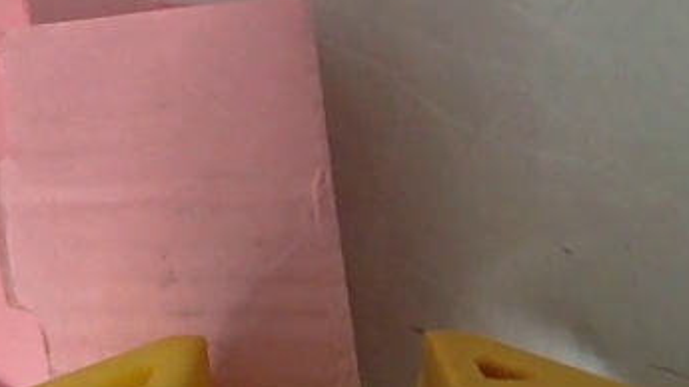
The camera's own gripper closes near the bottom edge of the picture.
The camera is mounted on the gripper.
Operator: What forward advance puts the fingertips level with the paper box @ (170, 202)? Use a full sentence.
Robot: The approach depth from the fingertips to the paper box @ (170, 202) is about 0.8 cm.
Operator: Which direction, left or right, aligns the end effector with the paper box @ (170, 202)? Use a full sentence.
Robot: To reach the paper box @ (170, 202), the hand has to go left.
